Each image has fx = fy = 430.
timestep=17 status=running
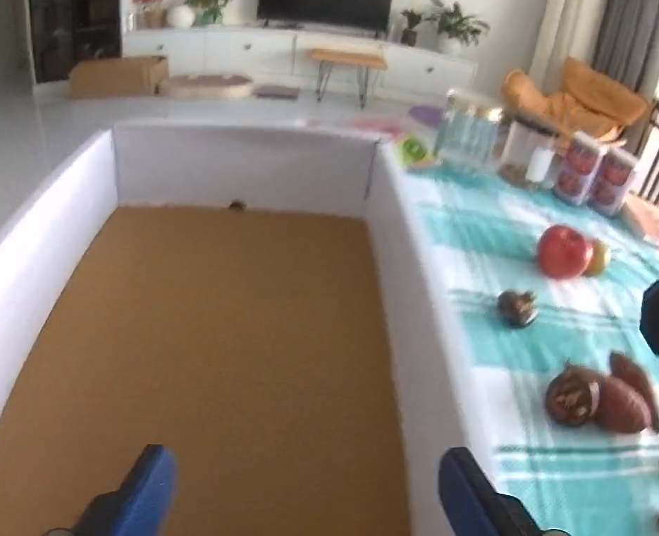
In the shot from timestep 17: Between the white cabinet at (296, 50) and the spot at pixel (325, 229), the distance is 254 cm.
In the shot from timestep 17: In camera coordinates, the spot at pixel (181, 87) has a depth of 242 cm.
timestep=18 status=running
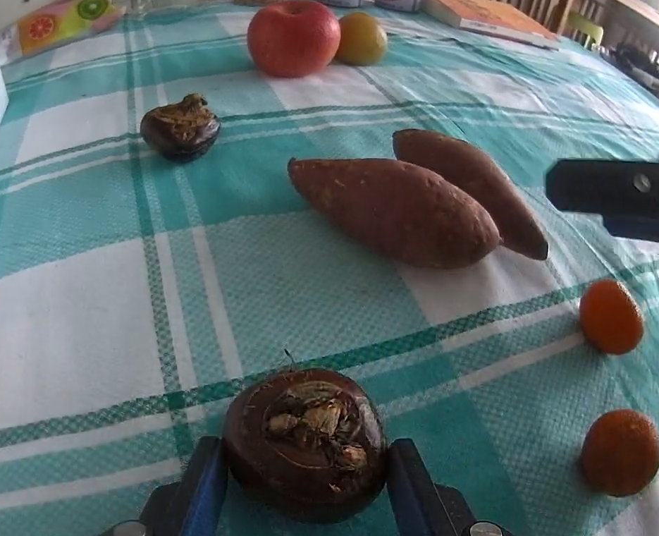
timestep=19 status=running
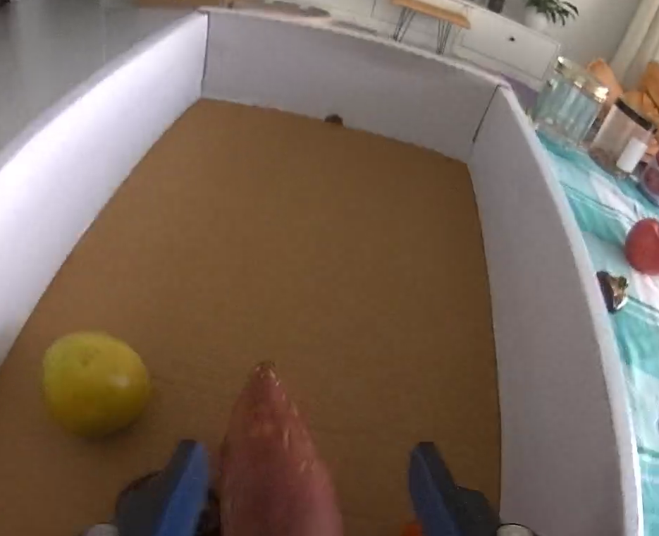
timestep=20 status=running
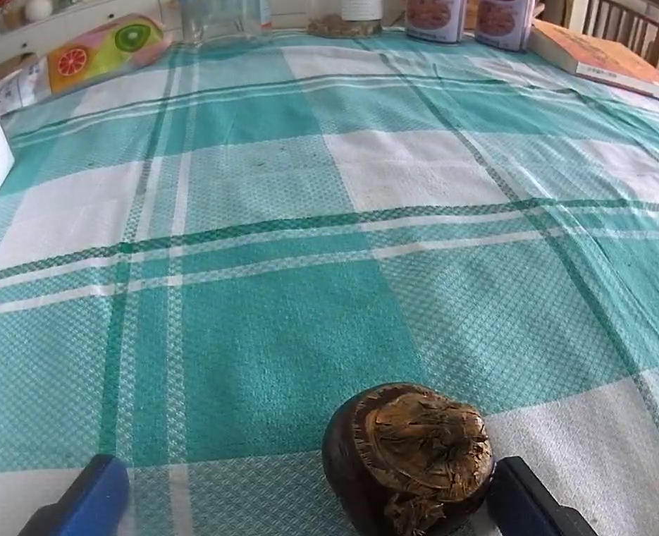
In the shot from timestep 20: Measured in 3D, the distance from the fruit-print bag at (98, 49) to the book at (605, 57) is 55 cm.
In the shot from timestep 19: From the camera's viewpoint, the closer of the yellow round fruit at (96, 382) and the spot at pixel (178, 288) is the yellow round fruit at (96, 382).
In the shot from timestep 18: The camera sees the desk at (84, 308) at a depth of 15 cm.
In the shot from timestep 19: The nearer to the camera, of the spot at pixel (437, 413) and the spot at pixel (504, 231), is the spot at pixel (437, 413).
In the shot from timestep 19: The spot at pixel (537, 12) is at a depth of 221 cm.
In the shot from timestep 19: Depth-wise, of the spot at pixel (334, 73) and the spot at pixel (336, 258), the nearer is the spot at pixel (336, 258).
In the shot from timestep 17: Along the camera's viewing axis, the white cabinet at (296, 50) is 259 cm out.
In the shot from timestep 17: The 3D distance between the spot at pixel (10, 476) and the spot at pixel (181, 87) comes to 265 cm.
